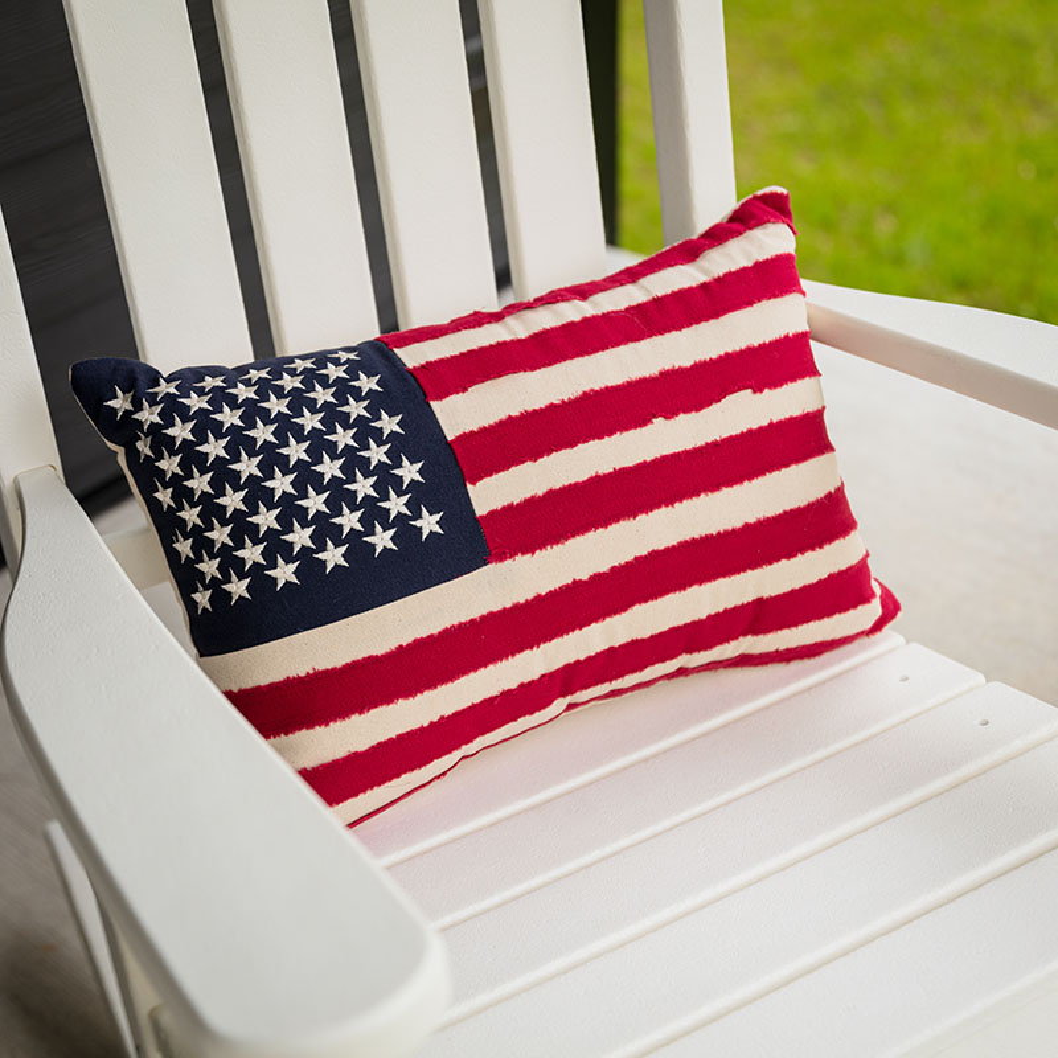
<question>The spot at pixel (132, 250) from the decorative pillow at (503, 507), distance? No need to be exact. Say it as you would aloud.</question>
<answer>One foot.</answer>
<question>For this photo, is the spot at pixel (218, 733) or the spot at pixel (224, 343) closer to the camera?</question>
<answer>The spot at pixel (218, 733).</answer>
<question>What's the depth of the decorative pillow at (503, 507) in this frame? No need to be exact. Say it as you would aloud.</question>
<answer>Four feet.</answer>
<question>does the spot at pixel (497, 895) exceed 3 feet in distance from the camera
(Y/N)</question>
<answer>Y.</answer>
